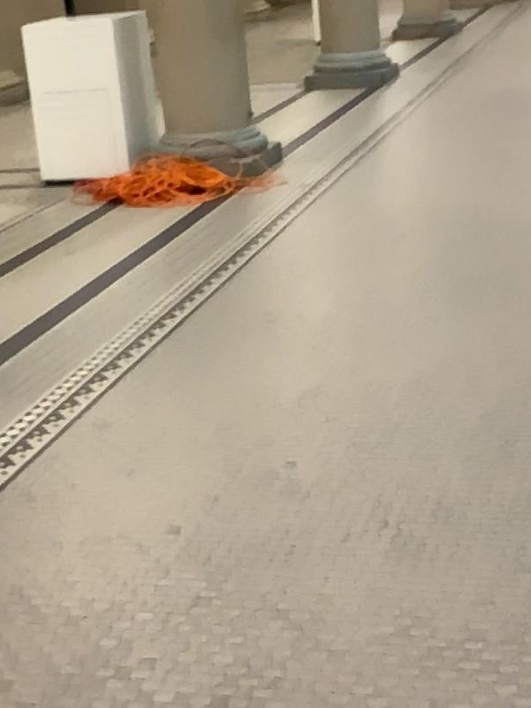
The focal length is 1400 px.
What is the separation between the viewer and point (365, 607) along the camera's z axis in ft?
10.3

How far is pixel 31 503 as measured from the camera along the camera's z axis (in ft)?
12.6

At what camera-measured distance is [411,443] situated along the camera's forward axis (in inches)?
157

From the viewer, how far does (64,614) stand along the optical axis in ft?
10.6

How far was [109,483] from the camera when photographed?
392cm

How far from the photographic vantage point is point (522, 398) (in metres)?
4.25
